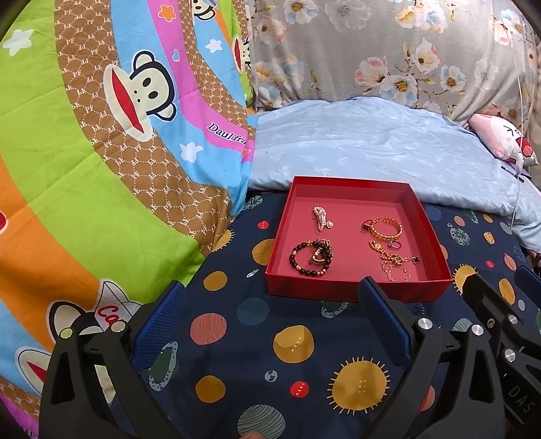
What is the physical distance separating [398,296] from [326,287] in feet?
0.319

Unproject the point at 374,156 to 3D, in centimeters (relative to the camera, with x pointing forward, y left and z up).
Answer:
(49.9, -27.0, 16.3)

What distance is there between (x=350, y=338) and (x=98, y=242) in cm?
31.8

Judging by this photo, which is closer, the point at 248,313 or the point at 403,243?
the point at 248,313

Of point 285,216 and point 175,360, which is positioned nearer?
point 175,360

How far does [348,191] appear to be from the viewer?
1.338 feet

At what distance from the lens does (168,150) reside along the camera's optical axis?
1.244ft

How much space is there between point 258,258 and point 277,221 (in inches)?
3.59

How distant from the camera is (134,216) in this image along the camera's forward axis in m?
0.265

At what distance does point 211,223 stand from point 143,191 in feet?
0.440

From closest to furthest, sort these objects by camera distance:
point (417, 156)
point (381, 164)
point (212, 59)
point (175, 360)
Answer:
point (175, 360) < point (381, 164) < point (417, 156) < point (212, 59)

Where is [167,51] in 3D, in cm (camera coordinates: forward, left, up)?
(36.2, 25.2, 41.2)

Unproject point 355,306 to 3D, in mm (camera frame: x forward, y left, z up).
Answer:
(242, -108, -110)

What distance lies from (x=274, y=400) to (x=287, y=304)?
12.4cm

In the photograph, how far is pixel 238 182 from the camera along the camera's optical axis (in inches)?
16.93

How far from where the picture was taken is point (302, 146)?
0.556 meters

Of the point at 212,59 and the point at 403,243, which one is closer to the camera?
the point at 403,243

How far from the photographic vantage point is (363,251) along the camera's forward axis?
315 millimetres

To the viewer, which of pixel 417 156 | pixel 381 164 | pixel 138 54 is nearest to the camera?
pixel 138 54

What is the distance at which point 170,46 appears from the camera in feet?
1.198

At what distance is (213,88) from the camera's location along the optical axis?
1.868ft

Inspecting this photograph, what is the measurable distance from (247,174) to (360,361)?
40.4cm

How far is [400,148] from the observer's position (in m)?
0.545
